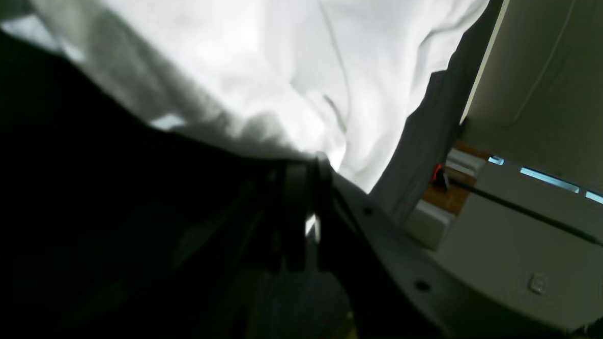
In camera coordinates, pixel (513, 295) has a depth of 166.9cm.
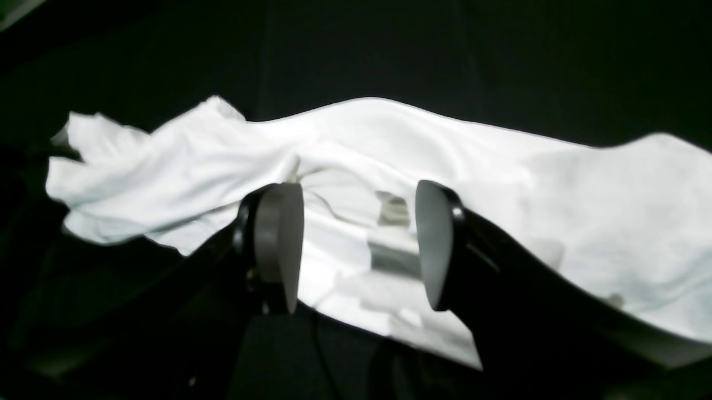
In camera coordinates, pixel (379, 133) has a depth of 23.3cm.
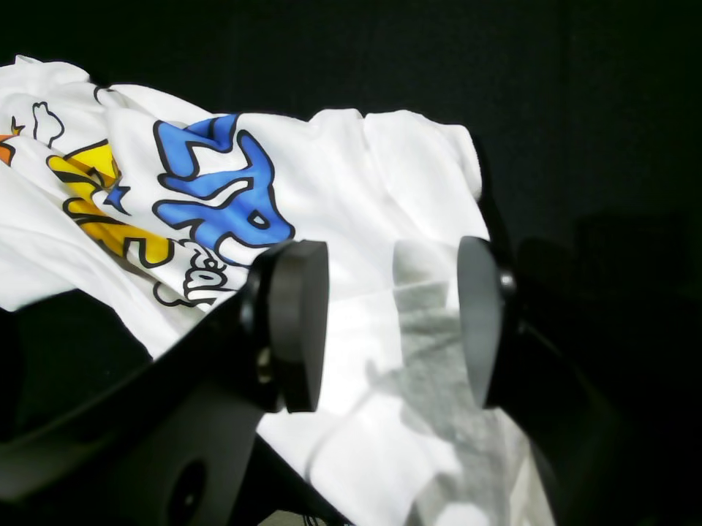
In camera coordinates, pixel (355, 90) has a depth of 22.5cm.
